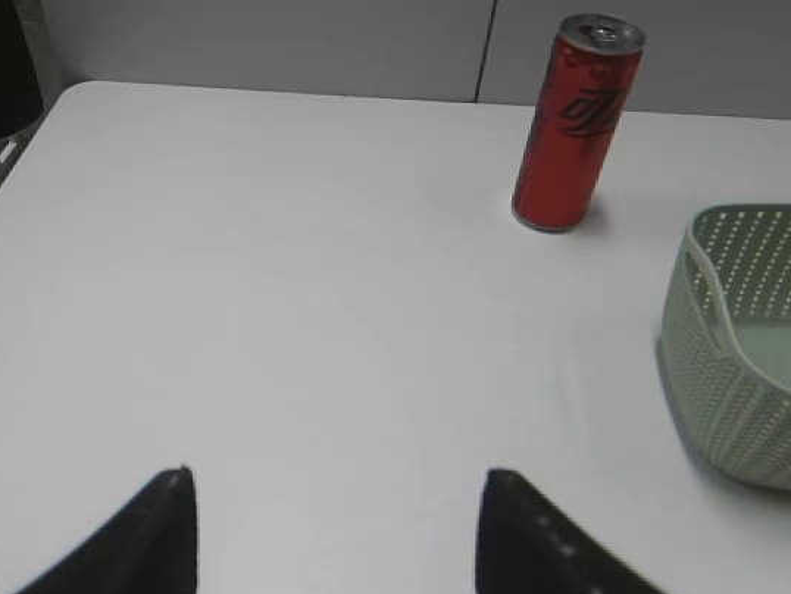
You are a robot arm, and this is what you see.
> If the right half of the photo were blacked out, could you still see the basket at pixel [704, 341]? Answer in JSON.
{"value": "no"}
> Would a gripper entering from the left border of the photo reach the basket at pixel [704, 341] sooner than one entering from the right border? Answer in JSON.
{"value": "no"}
